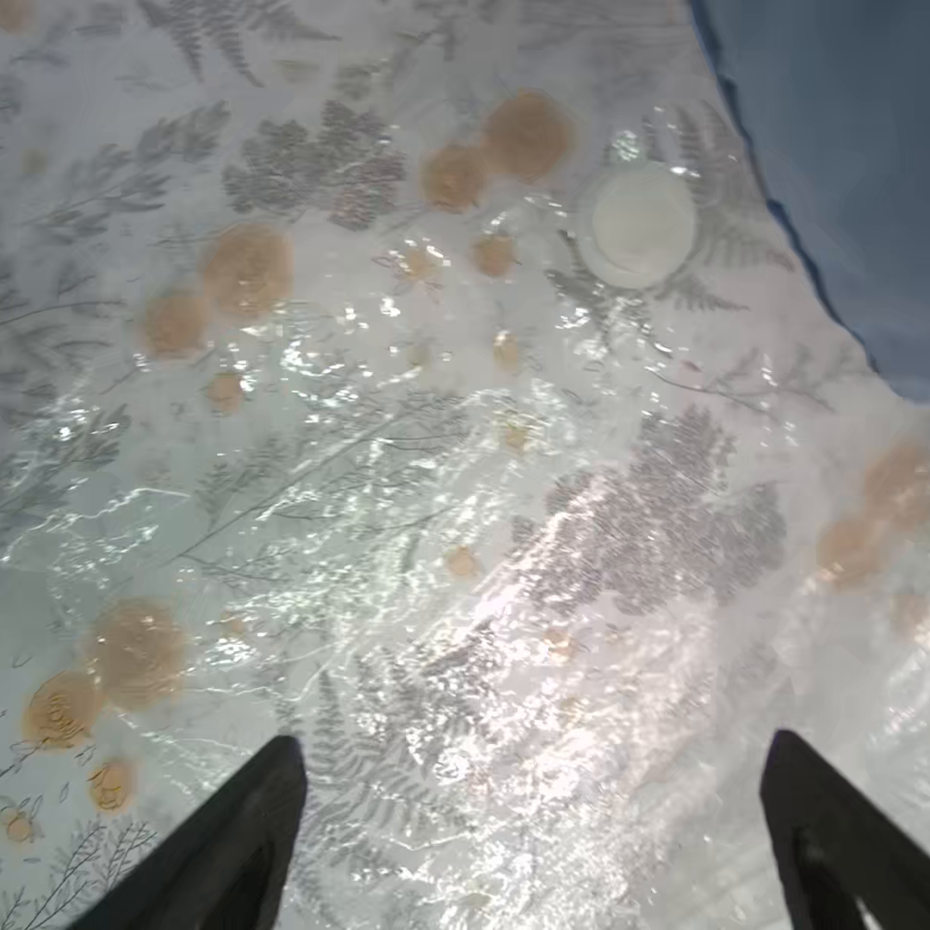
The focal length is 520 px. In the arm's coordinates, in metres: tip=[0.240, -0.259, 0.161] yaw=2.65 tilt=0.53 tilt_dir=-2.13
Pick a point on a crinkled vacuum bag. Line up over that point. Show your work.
Crinkled vacuum bag: at (418, 482)
Going straight down, the gripper lands at: (510, 597)
Error right in the picture: about -0.043 m
Error up in the picture: about 0.051 m
Picture right, in the arm's axes = (cos(yaw), sin(yaw)) = (cos(2.65), sin(2.65)) = (-0.882, 0.472)
Picture up, in the arm's axes = (-sin(yaw), cos(yaw)) = (-0.472, -0.882)
Move = error right * picture right + error up * picture up = -0.043 * (-0.882, 0.472) + 0.051 * (-0.472, -0.882) = (0.014, -0.065) m
New position = tip + move = (0.240, -0.259) + (0.014, -0.065) = (0.254, -0.324) m
Distance to move = sqrt(0.014^2 + (-0.065)^2) = 0.066 m
Lined up to begin with (within 0.02 m)? 0.066 >= 0.02, so no
